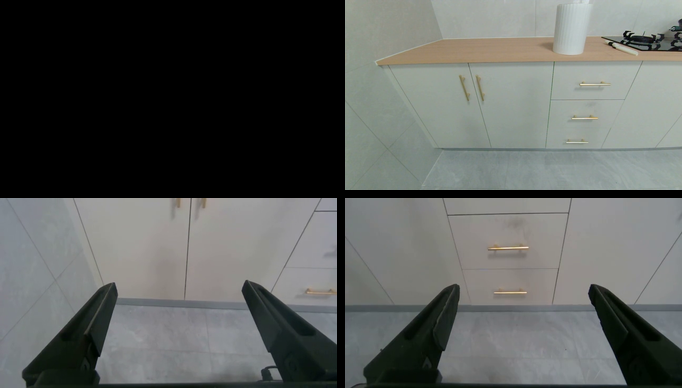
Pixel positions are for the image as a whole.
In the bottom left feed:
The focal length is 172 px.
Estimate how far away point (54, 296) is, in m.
0.544
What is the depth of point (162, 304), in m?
0.990
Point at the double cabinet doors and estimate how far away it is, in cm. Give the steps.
Location: (183, 245)
Edge pixels: (93, 249), (291, 249)
Apparent size = 291 - 93 = 198 px
True size ≈ 79.5 cm
Distance from the camera = focal length · true size / apparent size = 172 · 79.5 / 198 = 69.1 cm
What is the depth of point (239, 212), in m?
0.572
